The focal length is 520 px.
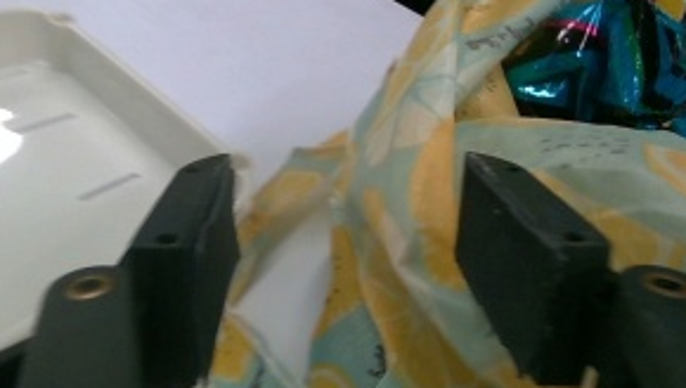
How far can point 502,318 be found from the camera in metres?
0.088

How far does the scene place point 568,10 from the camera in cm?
18.1

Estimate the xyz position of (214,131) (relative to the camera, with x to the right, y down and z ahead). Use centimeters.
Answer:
(-8.4, -4.1, 32.7)

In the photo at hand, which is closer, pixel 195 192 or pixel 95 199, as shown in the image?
pixel 195 192

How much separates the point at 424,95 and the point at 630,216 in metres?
0.065

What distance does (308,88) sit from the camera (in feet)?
1.303

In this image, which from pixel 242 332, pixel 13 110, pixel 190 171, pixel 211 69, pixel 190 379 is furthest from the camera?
pixel 211 69

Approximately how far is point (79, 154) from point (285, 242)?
0.411ft

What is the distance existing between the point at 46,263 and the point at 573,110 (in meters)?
0.225

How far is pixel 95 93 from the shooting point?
0.306 metres

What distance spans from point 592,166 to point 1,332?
218mm

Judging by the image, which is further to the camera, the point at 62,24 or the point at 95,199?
the point at 62,24

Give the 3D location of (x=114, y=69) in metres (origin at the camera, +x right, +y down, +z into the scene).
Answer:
(-0.134, -0.073, 0.287)

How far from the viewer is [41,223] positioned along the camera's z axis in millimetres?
237

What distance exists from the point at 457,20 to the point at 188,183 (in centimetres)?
11.7

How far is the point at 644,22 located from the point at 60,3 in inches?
15.48

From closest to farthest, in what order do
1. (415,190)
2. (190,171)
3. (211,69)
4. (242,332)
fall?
(190,171), (415,190), (242,332), (211,69)

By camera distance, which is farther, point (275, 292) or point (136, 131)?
point (136, 131)

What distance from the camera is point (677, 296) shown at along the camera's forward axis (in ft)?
0.225

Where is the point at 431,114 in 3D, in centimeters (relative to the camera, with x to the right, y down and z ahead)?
(2.3, -2.1, 14.0)

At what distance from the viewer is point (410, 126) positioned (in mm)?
143

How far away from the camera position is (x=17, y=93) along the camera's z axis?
292mm

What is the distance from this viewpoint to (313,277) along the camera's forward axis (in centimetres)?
26.4
